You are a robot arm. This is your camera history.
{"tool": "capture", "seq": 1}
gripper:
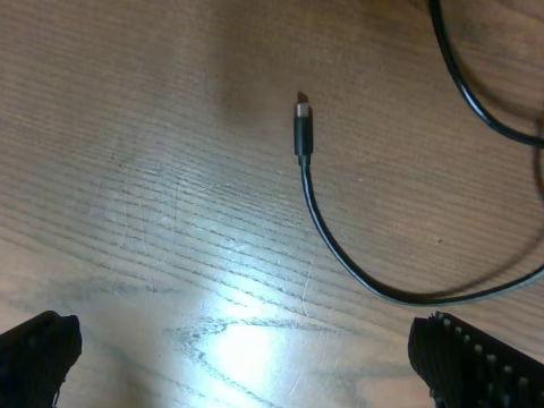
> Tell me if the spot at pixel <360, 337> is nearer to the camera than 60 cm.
Yes.
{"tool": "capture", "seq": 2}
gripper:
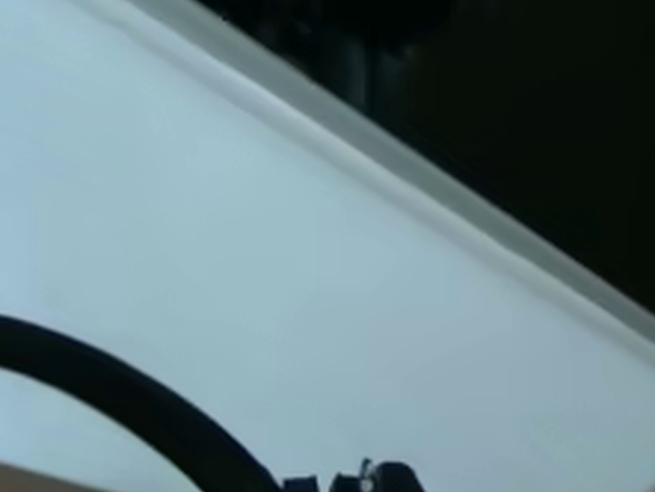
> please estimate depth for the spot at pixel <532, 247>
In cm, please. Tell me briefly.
Approximately 81.5 cm.
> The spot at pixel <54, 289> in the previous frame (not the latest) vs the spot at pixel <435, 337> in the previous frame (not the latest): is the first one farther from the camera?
Yes.
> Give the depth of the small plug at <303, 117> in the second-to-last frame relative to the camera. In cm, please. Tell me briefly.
Depth: 20.0 cm.
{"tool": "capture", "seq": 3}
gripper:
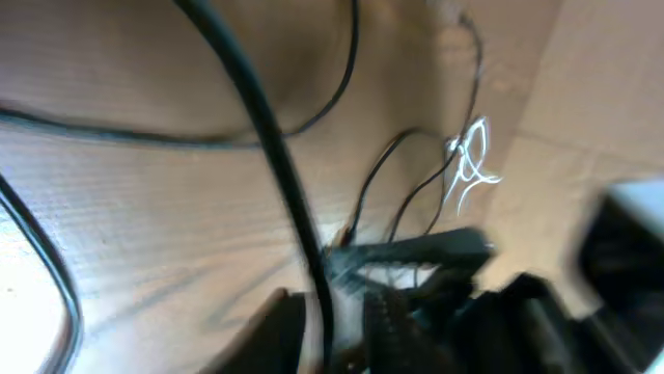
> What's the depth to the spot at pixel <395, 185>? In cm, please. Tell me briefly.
Maybe 38.2 cm.
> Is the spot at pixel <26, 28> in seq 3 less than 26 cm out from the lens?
Yes.
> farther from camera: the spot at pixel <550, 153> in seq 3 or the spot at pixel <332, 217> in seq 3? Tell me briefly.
It would be the spot at pixel <550, 153> in seq 3.
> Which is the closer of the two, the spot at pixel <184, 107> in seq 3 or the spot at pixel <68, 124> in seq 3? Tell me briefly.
Closer: the spot at pixel <68, 124> in seq 3
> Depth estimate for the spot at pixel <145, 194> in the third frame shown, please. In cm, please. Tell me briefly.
That's 17.2 cm.
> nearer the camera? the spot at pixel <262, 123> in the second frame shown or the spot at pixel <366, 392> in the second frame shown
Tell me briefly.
The spot at pixel <262, 123> in the second frame shown is nearer.
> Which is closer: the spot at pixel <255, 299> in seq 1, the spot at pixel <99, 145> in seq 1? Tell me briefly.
The spot at pixel <99, 145> in seq 1 sits closer.
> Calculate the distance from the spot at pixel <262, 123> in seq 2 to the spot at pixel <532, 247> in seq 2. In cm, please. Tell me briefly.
Close to 30.2 cm.
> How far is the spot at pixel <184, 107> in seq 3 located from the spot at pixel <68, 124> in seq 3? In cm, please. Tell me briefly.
About 4.9 cm apart.
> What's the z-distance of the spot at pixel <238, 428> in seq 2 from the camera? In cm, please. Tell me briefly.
Looks like 81.7 cm.
